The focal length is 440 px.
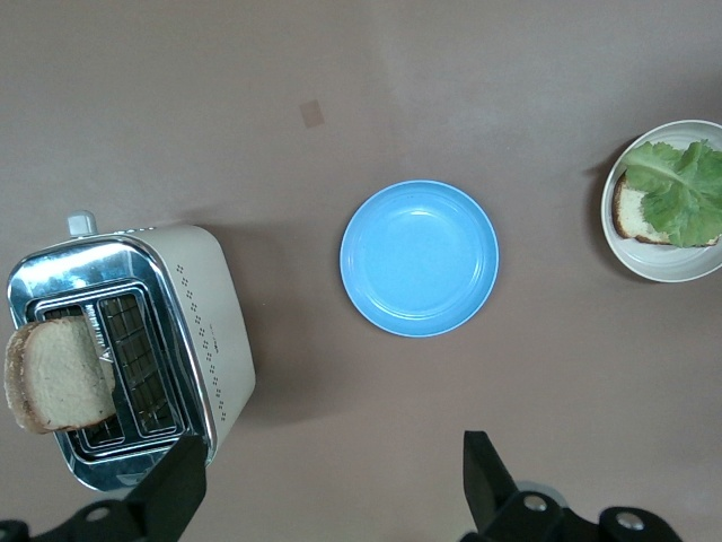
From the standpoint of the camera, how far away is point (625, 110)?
1.777ft

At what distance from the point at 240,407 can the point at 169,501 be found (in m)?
0.420

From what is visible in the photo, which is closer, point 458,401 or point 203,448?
point 203,448

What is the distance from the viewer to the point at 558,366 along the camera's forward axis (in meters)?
0.598

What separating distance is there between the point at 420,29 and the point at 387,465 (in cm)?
57.9

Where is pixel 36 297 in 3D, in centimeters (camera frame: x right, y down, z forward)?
(-29.9, 2.0, 39.5)

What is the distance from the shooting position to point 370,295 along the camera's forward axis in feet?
1.866

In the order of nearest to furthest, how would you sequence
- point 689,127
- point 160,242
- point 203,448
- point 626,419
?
point 203,448 < point 160,242 < point 689,127 < point 626,419

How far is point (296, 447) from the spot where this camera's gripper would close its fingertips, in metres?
0.497

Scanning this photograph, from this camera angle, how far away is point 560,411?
1.999 ft

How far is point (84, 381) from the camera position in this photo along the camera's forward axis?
403 millimetres

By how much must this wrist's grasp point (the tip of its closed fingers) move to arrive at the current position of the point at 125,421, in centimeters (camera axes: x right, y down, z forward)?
(-21.9, 7.8, 25.3)

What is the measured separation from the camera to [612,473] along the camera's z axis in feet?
2.052

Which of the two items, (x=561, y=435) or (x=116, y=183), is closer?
(x=116, y=183)

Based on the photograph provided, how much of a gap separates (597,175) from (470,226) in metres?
0.176

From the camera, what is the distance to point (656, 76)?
53.5cm

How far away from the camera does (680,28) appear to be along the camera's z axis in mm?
526

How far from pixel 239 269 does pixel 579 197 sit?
0.450 meters

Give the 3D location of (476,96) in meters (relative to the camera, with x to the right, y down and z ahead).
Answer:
(0.139, -0.222, 0.539)

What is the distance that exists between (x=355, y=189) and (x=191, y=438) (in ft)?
1.466

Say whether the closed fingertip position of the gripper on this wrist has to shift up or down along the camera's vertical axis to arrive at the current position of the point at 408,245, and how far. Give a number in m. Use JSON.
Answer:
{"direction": "up", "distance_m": 0.101}

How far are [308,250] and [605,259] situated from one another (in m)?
0.391

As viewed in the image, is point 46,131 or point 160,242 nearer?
point 160,242

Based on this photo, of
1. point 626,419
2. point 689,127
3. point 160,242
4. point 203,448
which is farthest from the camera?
point 626,419

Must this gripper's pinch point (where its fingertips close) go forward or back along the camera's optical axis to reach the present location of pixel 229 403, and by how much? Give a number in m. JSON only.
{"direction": "forward", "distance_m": 0.310}

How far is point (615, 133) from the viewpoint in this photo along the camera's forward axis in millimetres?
546

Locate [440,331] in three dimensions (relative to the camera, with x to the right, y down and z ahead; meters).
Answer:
(0.099, 0.072, 0.570)
